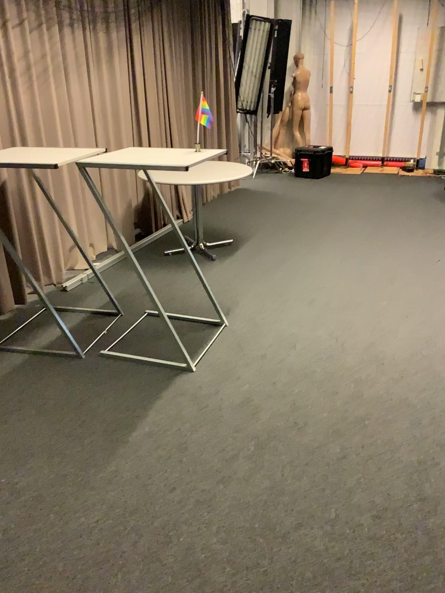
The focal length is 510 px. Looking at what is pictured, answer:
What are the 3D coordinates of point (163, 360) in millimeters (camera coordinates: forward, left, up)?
(2862, 335, -365)

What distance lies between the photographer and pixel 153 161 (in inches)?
109

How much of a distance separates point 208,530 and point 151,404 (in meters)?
0.82

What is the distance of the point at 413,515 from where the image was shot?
1834 millimetres

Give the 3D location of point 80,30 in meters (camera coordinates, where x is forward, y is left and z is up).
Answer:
(3.78, 1.07, 2.01)

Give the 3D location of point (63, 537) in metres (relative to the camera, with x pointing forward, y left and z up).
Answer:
(1.77, 0.55, -0.84)

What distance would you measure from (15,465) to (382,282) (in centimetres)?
284

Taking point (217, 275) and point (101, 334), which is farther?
point (217, 275)

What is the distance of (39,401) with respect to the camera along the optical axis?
251 centimetres

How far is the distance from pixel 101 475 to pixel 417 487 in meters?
1.24

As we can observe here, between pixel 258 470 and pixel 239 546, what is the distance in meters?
0.37

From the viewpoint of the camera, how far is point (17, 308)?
11.5ft

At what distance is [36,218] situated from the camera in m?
3.61

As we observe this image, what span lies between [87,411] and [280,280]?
77.4 inches

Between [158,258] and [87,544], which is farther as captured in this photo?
[158,258]

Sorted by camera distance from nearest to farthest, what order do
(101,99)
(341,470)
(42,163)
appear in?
(341,470), (42,163), (101,99)

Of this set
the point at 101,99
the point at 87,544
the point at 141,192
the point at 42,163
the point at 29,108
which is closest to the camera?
the point at 87,544

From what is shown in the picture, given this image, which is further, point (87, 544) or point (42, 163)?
point (42, 163)

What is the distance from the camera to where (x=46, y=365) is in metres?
2.83

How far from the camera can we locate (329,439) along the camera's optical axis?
2222 millimetres

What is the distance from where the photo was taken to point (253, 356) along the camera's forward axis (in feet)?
9.48

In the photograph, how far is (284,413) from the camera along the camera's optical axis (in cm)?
241

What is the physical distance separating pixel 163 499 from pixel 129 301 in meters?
1.89
